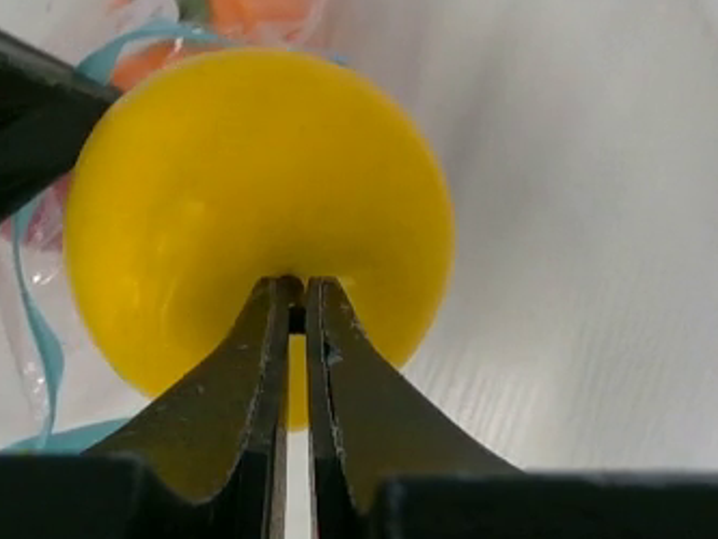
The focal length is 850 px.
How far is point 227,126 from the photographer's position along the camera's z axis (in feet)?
0.506

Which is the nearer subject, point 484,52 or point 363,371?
point 363,371

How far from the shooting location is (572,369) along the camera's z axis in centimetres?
31.9

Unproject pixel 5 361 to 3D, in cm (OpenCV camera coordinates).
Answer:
(-16.6, 4.3, 39.5)

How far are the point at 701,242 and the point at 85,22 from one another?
292 millimetres

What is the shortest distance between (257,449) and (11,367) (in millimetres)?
351

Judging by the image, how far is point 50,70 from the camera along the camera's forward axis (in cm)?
21.5

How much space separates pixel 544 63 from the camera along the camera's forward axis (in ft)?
1.079

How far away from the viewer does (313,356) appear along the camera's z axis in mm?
108

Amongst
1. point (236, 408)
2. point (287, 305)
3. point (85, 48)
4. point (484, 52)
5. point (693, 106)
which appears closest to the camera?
point (236, 408)

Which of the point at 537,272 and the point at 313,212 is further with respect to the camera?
the point at 537,272

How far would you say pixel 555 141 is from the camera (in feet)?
1.070

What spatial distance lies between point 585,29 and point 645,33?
2.2 cm

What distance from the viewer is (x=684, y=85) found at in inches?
12.32

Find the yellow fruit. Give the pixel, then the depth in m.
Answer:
(257, 216), 0.153 m

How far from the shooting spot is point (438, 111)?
340mm

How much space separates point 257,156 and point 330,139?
1.5 centimetres

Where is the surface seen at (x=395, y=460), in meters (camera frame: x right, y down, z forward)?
(0.003, 0.017, 0.078)
